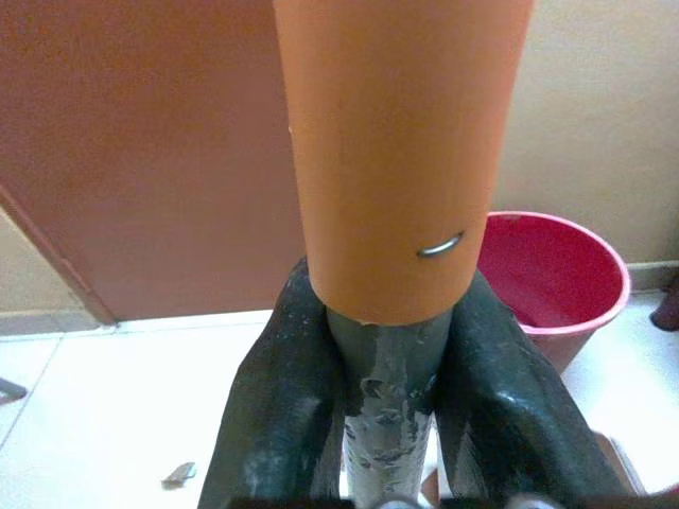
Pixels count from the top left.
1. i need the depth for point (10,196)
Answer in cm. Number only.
83.2
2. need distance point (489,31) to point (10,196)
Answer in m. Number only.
1.029
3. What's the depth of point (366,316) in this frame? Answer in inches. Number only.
2.4
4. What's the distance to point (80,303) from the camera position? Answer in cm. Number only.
108.9
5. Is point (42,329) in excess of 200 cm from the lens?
No.
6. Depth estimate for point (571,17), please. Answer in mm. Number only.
583
